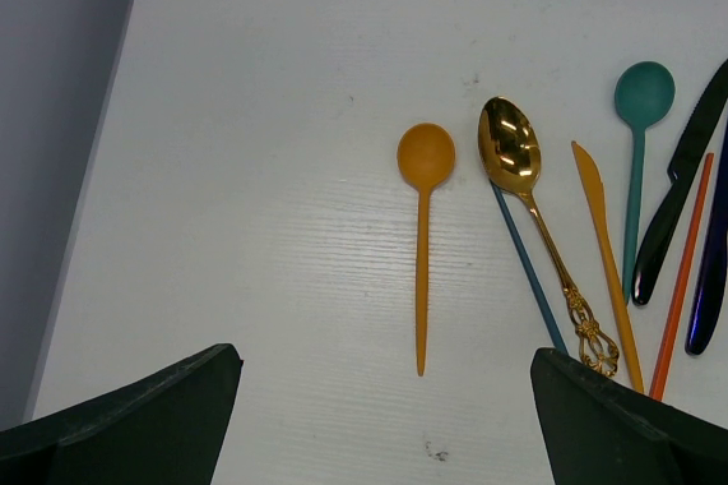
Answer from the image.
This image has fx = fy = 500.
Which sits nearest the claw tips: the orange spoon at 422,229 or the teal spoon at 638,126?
the orange spoon
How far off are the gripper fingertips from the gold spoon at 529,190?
24.2 cm
